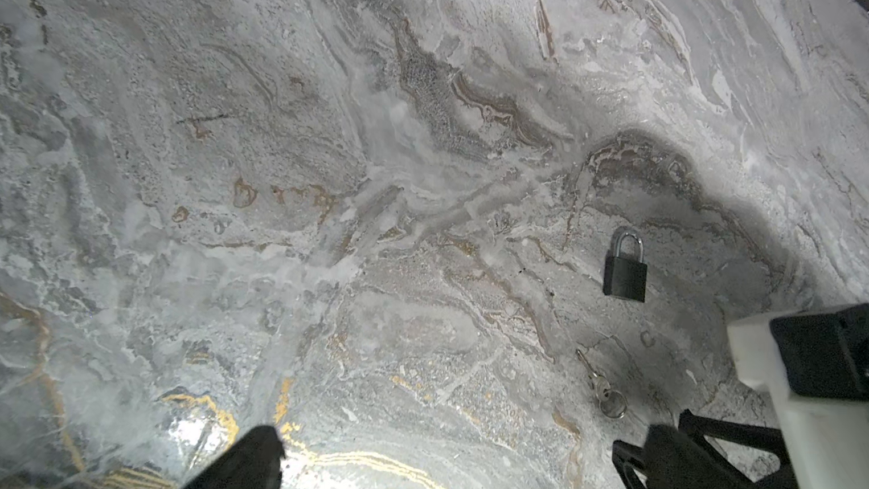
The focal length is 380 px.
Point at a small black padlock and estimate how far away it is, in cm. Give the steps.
Pixel: (627, 273)
Edge pixels: (623, 298), (628, 229)
Apparent span = √((628 - 623)² + (298 - 229)²) = 69 px
True span ≈ 5.1 cm
Depth = focal length · true span / apparent span = 380 · 5.1 / 69 = 28.1 cm
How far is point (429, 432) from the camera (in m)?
0.242
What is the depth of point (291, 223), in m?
0.233
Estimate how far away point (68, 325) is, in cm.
19.5
